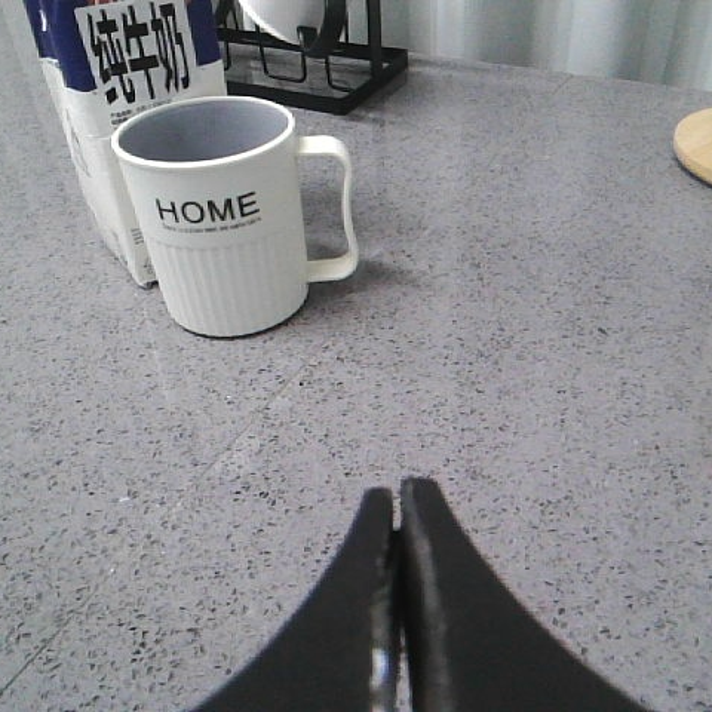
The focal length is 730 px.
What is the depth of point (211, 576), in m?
0.263
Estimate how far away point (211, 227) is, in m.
0.321
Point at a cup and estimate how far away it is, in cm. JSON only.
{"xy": [217, 215], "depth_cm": 31.7}
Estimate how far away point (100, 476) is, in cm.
29.8
